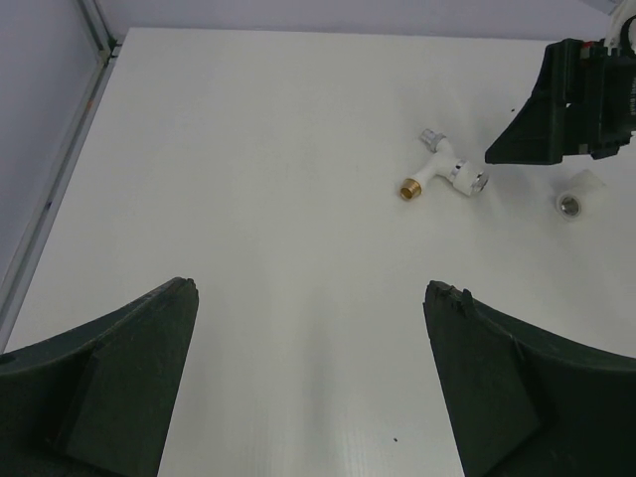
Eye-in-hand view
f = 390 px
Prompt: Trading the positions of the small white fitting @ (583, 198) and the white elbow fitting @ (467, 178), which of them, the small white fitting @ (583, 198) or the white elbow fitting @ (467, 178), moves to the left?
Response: the small white fitting

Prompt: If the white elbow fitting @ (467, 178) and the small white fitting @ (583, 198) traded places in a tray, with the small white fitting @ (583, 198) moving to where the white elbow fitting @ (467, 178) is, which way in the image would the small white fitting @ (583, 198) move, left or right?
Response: left

